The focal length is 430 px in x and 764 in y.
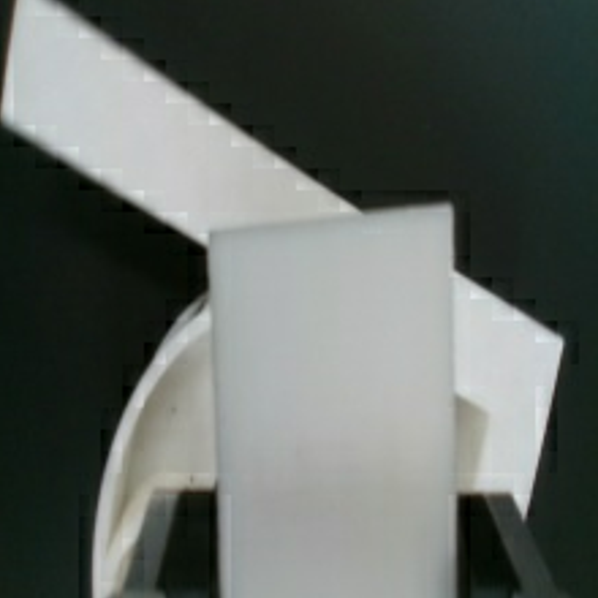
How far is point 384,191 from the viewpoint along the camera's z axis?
0.510 ft

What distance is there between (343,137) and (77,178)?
0.091 meters

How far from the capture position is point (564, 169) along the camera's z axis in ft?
0.529

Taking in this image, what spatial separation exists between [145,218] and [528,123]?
0.139 metres

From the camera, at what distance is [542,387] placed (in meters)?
0.139

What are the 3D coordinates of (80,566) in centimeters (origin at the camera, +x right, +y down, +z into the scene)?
(-8.0, 5.5, 15.9)

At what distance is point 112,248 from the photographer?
0.148 m

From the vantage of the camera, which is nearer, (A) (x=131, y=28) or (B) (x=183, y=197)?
(B) (x=183, y=197)

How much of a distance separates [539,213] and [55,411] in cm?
18.1

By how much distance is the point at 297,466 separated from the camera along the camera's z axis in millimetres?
70

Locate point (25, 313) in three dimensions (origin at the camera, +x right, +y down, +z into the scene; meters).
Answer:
(-0.093, 0.003, 0.147)

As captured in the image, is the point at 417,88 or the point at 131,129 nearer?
the point at 131,129

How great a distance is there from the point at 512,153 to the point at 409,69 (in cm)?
4.3

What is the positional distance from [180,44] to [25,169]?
0.056 metres

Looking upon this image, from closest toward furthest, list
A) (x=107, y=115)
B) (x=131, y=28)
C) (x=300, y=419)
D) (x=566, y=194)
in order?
(x=300, y=419), (x=107, y=115), (x=131, y=28), (x=566, y=194)

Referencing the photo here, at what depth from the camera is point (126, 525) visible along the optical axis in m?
0.132

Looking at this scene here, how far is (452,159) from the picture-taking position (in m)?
0.157

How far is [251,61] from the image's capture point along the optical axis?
0.146 meters

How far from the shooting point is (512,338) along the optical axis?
5.36 inches

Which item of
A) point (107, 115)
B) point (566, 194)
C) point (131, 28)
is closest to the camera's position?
point (107, 115)

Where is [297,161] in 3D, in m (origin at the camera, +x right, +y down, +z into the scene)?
(0.000, -0.027, 0.151)
